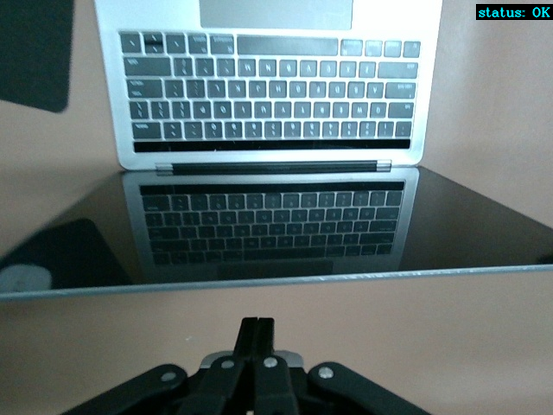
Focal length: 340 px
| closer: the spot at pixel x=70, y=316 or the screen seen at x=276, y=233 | screen seen at x=276, y=233 |
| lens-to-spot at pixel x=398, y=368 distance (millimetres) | 436 |
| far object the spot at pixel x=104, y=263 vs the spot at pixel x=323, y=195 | spot at pixel x=323, y=195 |
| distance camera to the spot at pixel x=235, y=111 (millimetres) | 310 |
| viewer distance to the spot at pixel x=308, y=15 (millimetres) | 293 |
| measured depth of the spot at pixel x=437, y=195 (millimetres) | 257 |
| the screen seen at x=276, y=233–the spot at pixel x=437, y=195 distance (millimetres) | 139 |
